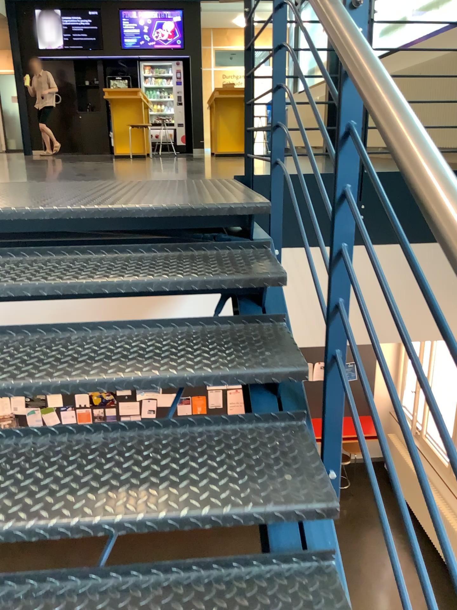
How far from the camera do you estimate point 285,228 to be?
1706 millimetres

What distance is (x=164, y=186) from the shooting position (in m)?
2.32

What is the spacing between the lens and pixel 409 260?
2.59ft

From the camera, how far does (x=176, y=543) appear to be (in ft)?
3.61

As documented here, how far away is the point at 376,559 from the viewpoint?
1.01 metres

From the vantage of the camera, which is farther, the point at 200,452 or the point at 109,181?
the point at 109,181

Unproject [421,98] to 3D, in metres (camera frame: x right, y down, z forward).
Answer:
(1.10, -1.14, 2.88)

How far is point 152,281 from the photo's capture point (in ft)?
5.03

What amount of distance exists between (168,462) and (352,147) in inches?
32.4

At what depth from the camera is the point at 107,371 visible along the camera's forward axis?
1283 millimetres

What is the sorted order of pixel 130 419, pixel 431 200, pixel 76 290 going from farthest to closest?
1. pixel 76 290
2. pixel 130 419
3. pixel 431 200

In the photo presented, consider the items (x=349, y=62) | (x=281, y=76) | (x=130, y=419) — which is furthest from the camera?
(x=281, y=76)

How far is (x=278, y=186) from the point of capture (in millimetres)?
1807

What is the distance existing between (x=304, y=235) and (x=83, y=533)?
101 cm

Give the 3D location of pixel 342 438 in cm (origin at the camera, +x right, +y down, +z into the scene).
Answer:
(29, 35, 128)

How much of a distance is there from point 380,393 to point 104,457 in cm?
66

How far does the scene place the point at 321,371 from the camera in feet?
4.42

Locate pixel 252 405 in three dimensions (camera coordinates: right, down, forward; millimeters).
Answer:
(66, 286, 1358)

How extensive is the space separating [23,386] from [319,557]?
31.5 inches

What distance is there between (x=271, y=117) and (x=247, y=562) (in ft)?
4.96

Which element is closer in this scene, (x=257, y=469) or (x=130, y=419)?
(x=257, y=469)

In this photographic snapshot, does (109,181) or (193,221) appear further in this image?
(109,181)

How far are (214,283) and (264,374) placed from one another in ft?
1.16
